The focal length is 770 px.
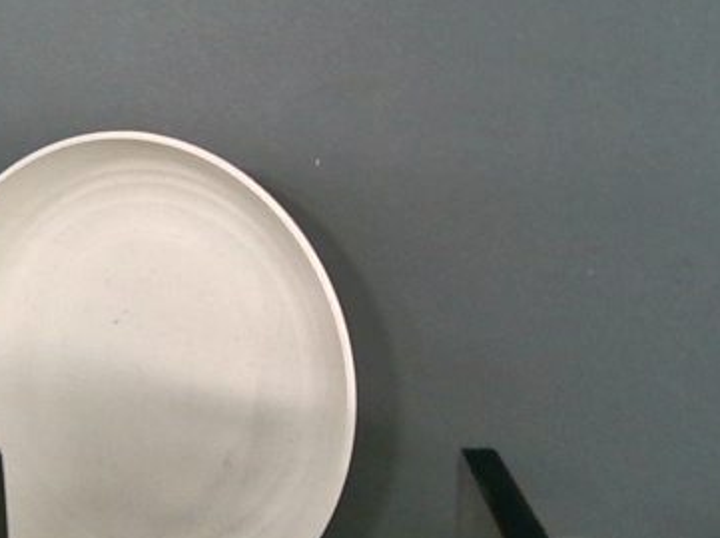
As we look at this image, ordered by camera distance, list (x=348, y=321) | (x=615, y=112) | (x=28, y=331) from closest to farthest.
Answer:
(x=615, y=112) < (x=348, y=321) < (x=28, y=331)

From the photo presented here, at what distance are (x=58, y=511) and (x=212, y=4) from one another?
228mm

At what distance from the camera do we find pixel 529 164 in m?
0.289

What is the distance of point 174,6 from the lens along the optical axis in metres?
0.314

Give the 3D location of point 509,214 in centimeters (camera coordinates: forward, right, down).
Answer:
(29.2, 5.4, -2.1)

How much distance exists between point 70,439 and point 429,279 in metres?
0.170

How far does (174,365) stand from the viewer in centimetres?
31.8

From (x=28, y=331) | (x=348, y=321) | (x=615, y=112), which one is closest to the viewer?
(x=615, y=112)

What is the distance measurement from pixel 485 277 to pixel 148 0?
0.596 ft

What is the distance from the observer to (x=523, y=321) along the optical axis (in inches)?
11.54

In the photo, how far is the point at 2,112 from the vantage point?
334 millimetres

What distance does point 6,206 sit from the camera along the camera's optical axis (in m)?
0.311

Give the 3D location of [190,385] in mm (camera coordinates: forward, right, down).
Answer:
(317, -70, 48)

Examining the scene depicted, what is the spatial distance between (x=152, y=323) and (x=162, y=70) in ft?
0.353

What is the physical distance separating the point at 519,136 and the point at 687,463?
0.416ft

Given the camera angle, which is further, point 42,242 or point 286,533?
point 42,242

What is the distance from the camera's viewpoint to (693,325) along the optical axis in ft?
0.924

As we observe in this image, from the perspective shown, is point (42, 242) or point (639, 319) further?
point (42, 242)

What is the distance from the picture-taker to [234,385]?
1.024ft

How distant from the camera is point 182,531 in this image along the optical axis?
1.045 ft

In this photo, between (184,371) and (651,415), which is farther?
(184,371)

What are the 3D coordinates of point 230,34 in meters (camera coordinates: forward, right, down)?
(0.309, -0.054, -0.097)
